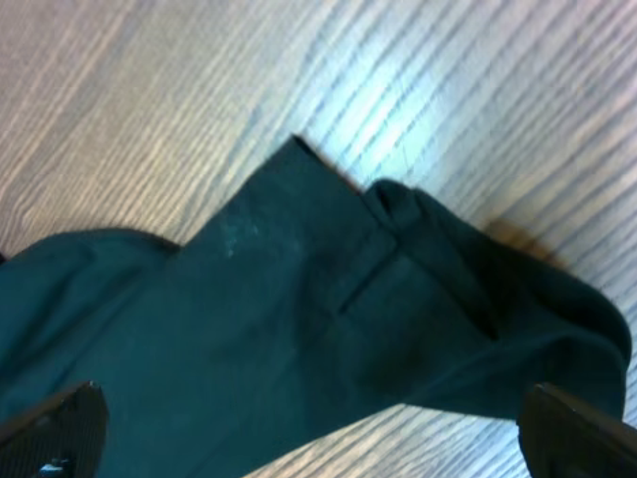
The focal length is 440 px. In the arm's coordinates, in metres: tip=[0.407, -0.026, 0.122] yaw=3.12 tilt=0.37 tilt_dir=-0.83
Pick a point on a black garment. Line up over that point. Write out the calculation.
Black garment: at (338, 307)
Spot straight below the gripper: (380, 273)
Gap right in the picture ≈ -0.021 m
Gap up in the picture ≈ -0.018 m
Picture right, in the arm's axes = (cos(yaw), sin(yaw)) = (cos(3.12), sin(3.12)) = (-1.000, 0.022)
Picture up, in the arm's axes = (-sin(yaw), cos(yaw)) = (-0.022, -1.000)
Move = gap right × picture right + gap up × picture up = -0.021 × (-1.000, 0.022) + (-0.018) × (-0.022, -1.000) = (0.021, 0.018) m
New position = tip + move = (0.407, -0.026) + (0.021, 0.018) = (0.428, -0.008) m
Distance to move = √(0.021² + 0.018²) = 0.028 m
Lined up before moving (within 0.02 m)? 0.028 ≥ 0.02, so no
